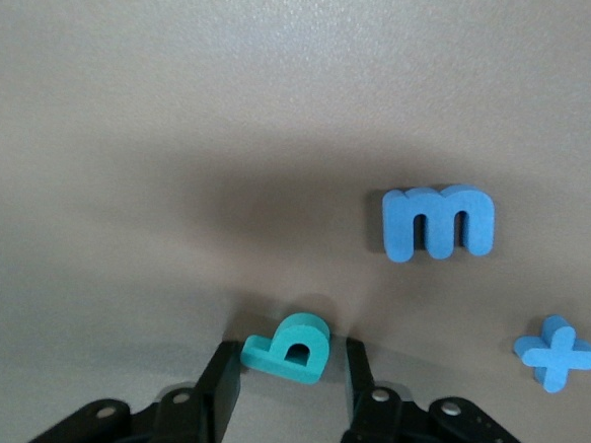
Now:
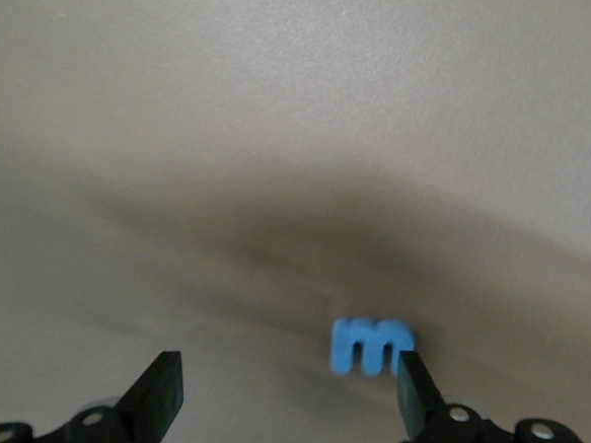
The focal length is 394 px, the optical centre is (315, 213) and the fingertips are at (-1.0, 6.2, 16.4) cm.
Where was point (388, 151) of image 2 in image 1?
out of view
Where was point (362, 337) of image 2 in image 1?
[424, 208]
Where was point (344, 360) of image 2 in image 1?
[404, 243]
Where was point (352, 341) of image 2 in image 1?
[411, 215]
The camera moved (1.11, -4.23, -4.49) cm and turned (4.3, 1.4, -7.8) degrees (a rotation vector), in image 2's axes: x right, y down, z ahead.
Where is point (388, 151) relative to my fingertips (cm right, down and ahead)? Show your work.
In image 1: out of view, so can't triangulate
Depth by eye: about 16.2 cm
Right of the camera = (x - centre x) * depth / focal length = (388 - 315) * 16.2 / 394 = 3.0 cm
Down from the camera = (y - centre y) * depth / focal length = (151 - 213) * 16.2 / 394 = -2.5 cm
Offset = (right, down, depth) - fingertips = (3.0, -2.5, 16.2) - (-1.0, 6.2, 16.4) = (4.0, -8.7, -0.2) cm
Between the fingers? no
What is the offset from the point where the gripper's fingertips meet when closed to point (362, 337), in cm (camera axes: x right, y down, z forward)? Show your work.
In image 1: (424, 208)
Lens distortion: small
Without the rotation = (424, 208) rotated by (-4.3, -1.4, 7.8) degrees = (412, 252)
Disparity in y = 252 - 337 = -85 px
Pixels from centre = 252 - 213 = 39 px
Depth = (focal length * move down - pixels from centre * move ahead) / disparity = (394 * (-4.23) - 39 * (-4.49)) / (-85) = (-1666.62 - (-175.11)) / (-85) = -1491.51 / (-85) = 17.5 cm
Right of the camera = (x - centre x) * depth / focal length = (362 - 315) * 17.5 / 394 = 2.1 cm
Down from the camera = (y - centre y) * depth / focal length = (337 - 213) * 17.5 / 394 = 5.5 cm
Offset = (right, down, depth) - fingertips = (2.1, 5.5, 17.5) - (-1.0, 6.2, 16.4) = (3.1, -0.7, 1.1) cm
Between the fingers? maybe
